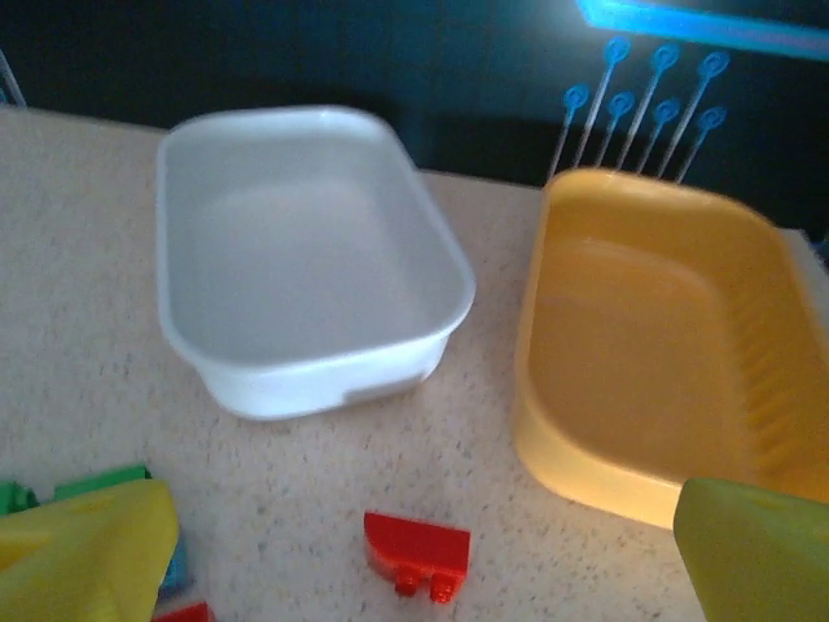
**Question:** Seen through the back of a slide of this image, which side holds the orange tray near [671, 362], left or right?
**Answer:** left

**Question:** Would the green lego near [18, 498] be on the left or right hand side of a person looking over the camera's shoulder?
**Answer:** left

